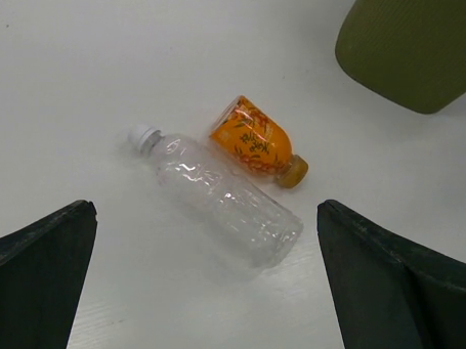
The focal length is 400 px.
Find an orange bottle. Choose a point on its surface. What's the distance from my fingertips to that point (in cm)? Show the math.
Where the fingertips would meet: at (206, 204), depth ≈ 14.9 cm
Orange bottle: at (245, 134), depth ≈ 44.1 cm
Forward = object depth - fingertip depth = 44.1 - 14.9 = 29.2 cm
Right of the fingertips ≈ 3.1 cm
Down from the fingertips ≈ -4.5 cm
Distance = √(forward² + right² + down²) = √(29.2² + 3.1² + (-4.5)²) = 29.7 cm
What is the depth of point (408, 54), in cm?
53.4
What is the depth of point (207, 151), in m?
0.44
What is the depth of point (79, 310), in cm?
37.5
